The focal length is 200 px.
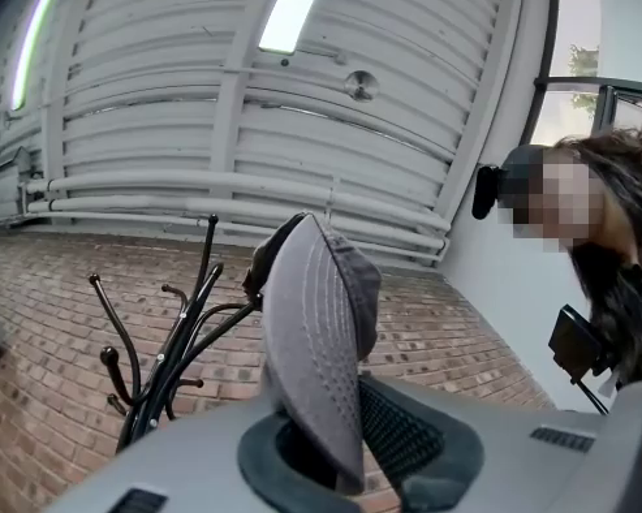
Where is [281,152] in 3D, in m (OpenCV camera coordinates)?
(-0.318, -0.810, 1.496)

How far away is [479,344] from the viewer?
0.86 m

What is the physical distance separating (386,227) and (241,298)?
1.07m

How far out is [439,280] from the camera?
1.55 m

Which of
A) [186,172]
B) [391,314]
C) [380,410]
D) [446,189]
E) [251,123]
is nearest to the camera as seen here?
[380,410]

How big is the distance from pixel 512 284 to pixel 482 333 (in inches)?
16.71

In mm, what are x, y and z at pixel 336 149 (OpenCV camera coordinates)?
(104, -865, 1511)

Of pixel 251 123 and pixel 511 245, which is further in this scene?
pixel 251 123

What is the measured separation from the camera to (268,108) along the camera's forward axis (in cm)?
133.3

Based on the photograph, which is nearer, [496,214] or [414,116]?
[496,214]

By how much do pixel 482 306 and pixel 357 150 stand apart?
1600mm

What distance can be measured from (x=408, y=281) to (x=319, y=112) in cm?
147.6

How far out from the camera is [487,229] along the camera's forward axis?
4.080 feet

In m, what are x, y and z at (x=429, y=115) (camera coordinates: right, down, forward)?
(0.876, -1.271, 1.394)

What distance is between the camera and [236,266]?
3.805 ft

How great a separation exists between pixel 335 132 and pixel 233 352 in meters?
1.59

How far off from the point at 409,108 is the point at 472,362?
1914 mm

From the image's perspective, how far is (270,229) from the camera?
1348 mm

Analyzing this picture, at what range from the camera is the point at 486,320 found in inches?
43.08

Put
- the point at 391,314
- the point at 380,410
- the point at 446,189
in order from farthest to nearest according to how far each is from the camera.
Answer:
the point at 446,189, the point at 391,314, the point at 380,410

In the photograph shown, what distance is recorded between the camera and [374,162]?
1574 mm

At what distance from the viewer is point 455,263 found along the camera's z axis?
5.037 feet

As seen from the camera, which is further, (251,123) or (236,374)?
(251,123)
